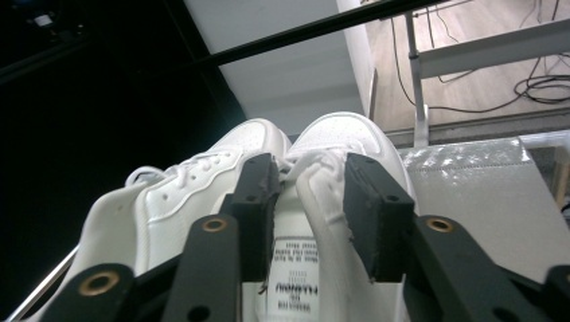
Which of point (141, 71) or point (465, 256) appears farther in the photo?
point (141, 71)

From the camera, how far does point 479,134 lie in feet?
4.695

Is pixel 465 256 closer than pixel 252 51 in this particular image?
Yes

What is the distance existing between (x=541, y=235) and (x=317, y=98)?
1.526m

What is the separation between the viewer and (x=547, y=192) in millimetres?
193

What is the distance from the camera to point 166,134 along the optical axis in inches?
54.11

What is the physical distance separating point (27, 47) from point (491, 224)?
1347mm

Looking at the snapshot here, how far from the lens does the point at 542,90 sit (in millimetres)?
1491

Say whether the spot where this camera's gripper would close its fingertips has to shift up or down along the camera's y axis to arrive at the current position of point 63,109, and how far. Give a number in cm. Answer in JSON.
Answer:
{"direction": "up", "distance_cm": 18.9}

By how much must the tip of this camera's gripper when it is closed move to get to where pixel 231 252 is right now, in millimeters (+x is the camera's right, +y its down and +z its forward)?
(-20, 14, -49)

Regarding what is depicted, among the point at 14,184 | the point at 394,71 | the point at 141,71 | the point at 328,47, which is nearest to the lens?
the point at 14,184

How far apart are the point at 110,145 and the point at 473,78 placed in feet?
6.591

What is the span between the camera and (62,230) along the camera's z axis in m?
1.006

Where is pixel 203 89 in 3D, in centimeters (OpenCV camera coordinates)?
(-38.3, -33.8, 138.9)

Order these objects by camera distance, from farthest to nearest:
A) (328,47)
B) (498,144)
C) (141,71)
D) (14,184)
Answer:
(328,47) → (141,71) → (14,184) → (498,144)

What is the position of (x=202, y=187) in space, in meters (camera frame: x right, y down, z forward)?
(-0.052, 0.017, 0.184)

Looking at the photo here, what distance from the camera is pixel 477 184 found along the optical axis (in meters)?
0.217

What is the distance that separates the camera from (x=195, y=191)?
18.2 cm

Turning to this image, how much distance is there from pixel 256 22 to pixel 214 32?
261 millimetres

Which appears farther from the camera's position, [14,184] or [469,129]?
[469,129]

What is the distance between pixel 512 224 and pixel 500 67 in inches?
80.73

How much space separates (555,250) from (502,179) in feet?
0.198

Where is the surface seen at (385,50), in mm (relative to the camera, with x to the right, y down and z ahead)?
(880, -961, 2540)

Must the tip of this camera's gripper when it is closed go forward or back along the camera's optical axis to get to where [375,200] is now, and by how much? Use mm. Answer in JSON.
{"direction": "back", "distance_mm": 32}

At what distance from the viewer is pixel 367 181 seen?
0.090 metres

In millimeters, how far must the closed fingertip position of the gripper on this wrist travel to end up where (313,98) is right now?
1593

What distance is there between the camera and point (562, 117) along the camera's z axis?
133.7cm
